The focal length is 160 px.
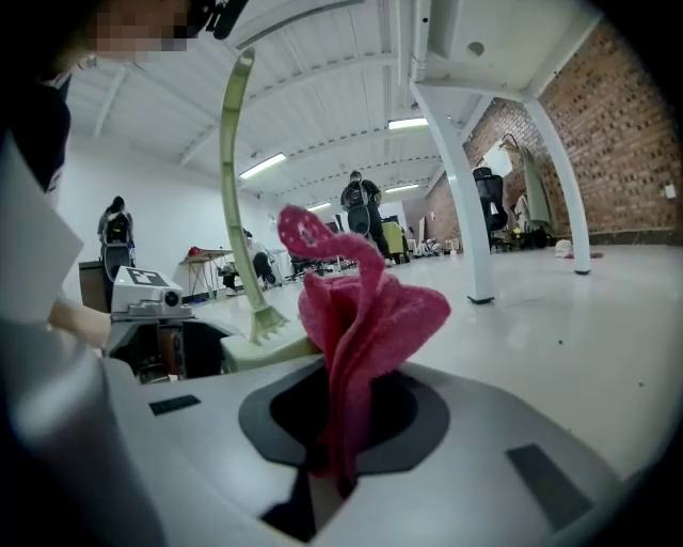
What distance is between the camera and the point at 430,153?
11.893 feet

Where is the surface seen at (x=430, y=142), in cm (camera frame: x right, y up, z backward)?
(218.8, 335.0, -315.7)

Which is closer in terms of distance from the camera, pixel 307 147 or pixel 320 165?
pixel 307 147

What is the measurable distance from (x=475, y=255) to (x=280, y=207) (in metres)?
6.227

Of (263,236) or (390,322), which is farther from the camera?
(263,236)

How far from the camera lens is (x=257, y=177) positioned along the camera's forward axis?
11.654ft

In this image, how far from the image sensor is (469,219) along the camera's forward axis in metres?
0.322

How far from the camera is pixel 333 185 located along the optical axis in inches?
201.68

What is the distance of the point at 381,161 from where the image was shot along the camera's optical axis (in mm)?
4031

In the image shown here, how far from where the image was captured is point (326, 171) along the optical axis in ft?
13.769

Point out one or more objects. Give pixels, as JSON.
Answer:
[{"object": "crumpled red cloth", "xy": [363, 311]}]

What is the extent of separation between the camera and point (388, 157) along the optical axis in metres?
3.847

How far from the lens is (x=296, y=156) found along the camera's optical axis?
3.239 metres

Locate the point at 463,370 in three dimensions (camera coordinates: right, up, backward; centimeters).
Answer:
(14.8, -12.1, -15.6)

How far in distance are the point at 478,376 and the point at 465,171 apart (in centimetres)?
44.0

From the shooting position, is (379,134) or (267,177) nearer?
(379,134)

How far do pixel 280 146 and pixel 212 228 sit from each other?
2328 mm

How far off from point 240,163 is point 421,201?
21.029ft
